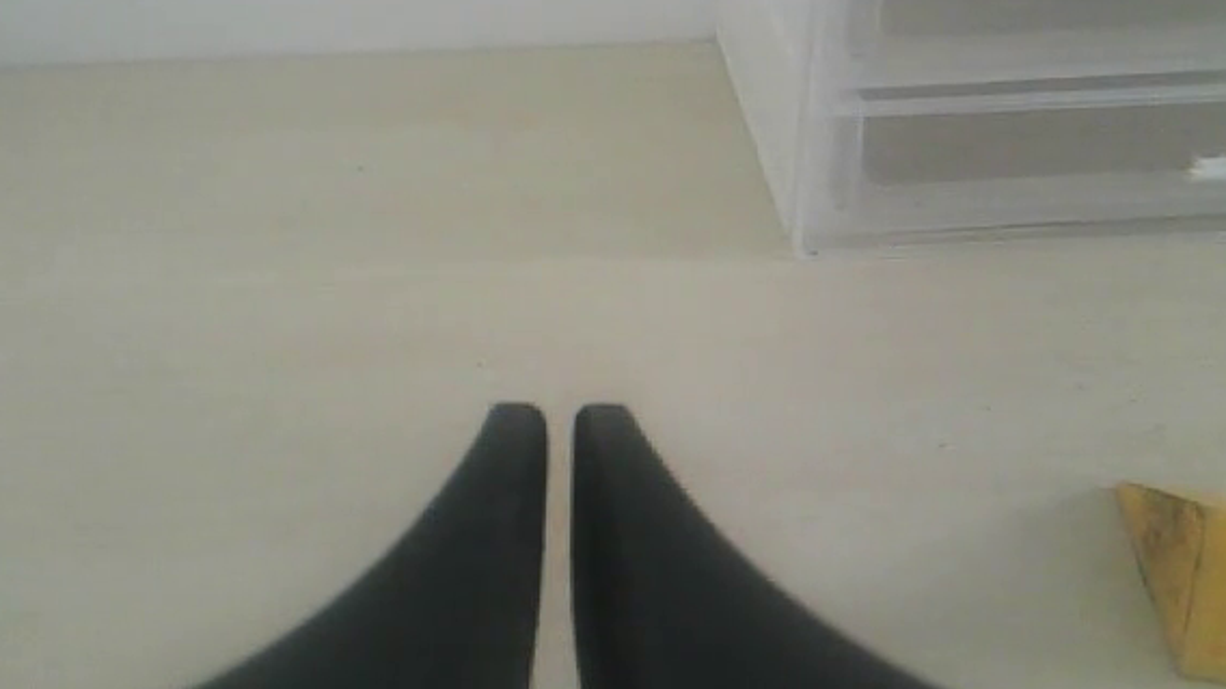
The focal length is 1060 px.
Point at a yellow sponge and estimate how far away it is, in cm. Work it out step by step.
Location: (1203, 549)
Edges: (1191, 495), (1191, 677)
Size in pixels = 677 - 495 = 182 px
Real size ≈ 5.1 cm
Depth = focal length * real size / size in pixels = 1060 * 5.1 / 182 = 29.7 cm
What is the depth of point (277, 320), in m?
0.465
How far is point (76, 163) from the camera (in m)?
0.599
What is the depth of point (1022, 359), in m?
0.418
